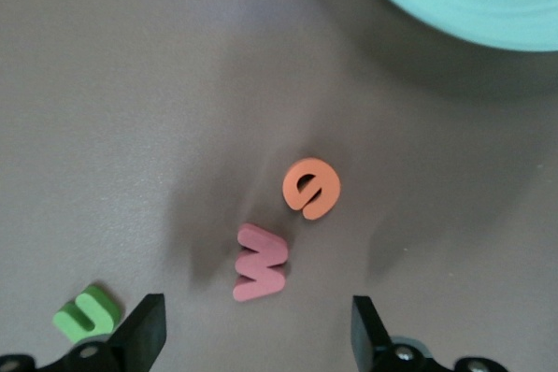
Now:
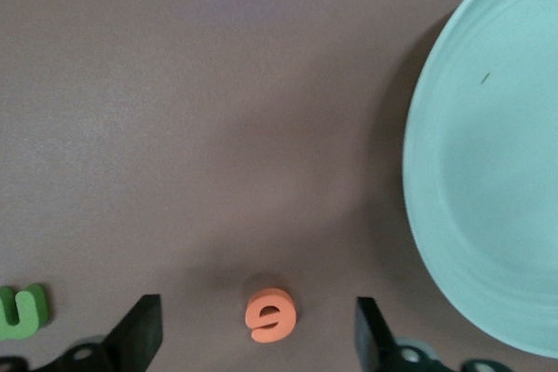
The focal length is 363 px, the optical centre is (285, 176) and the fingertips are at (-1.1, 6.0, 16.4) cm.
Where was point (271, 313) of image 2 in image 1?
[309, 181]
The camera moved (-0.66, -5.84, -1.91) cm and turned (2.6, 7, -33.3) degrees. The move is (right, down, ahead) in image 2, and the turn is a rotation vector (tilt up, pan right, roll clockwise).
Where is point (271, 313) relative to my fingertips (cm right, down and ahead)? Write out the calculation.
In image 1: (309, 181)
Lens distortion: small
Corrected for the turn = (309, 181) rotated by (-2.6, -7, 33.3) degrees = (256, 196)
Disparity in y = 196 - 313 = -117 px
Pixels from centre = 196 - 176 = 20 px
Depth = (focal length * move down - pixels from centre * move ahead) / disparity = (363 * (-5.84) - 20 * (-1.91)) / (-117) = (-2119.92 - (-38.2)) / (-117) = -2081.72 / (-117) = 17.8 cm
Right of the camera = (x - centre x) * depth / focal length = (271 - 285) * 17.8 / 363 = -0.7 cm
Down from the camera = (y - centre y) * depth / focal length = (313 - 176) * 17.8 / 363 = 6.7 cm
Offset = (right, down, depth) - fingertips = (-0.7, 6.7, 17.8) - (-1.1, 6.0, 16.4) = (0.4, 0.7, 1.4) cm
Between the fingers? maybe
